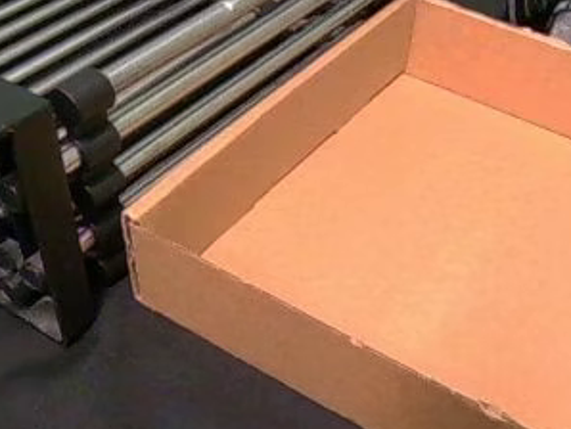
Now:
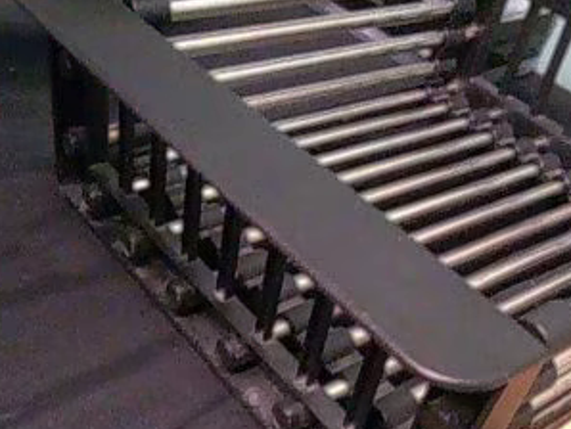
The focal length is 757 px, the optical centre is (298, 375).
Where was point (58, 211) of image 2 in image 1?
out of view
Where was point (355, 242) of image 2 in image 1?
out of view
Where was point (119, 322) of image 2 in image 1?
out of view
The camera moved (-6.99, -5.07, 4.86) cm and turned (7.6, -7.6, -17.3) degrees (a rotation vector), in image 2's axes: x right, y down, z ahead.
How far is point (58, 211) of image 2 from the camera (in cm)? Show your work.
In image 1: out of view, so can't triangulate
Depth by eye ≈ 31.0 cm
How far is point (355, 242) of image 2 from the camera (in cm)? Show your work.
In image 1: out of view, so can't triangulate
Depth by eye ≈ 17.3 cm
